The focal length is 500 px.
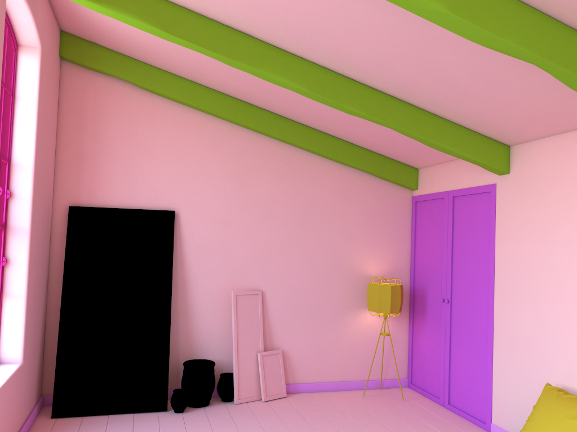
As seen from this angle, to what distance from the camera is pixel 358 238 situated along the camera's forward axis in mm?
6577

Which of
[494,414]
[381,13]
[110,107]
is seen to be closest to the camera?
[381,13]

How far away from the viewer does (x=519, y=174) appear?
4.90m

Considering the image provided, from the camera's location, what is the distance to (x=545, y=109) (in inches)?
161

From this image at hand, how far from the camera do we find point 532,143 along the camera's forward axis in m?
4.75

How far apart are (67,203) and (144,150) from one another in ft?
3.43

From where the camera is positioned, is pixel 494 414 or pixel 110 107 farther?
pixel 110 107

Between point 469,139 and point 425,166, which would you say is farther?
point 425,166

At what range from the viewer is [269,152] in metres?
6.27

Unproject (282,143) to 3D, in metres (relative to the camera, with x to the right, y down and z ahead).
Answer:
(-0.07, -0.99, 6.32)

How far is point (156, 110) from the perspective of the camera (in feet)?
19.3

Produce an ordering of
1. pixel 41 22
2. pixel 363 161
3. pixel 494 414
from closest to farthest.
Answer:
1. pixel 41 22
2. pixel 494 414
3. pixel 363 161

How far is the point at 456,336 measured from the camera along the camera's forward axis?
577 cm

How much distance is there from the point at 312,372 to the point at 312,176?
249cm

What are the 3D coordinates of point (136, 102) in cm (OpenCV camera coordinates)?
(-177, -139, 583)

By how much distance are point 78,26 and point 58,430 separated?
4083mm

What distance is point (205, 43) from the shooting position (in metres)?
4.20

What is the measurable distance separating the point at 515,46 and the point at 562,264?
2.29 m

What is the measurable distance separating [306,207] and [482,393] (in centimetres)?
292

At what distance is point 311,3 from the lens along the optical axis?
3.55 meters

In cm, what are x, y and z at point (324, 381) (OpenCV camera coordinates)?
(46, 204, 638)

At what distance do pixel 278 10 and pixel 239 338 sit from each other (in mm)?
3668
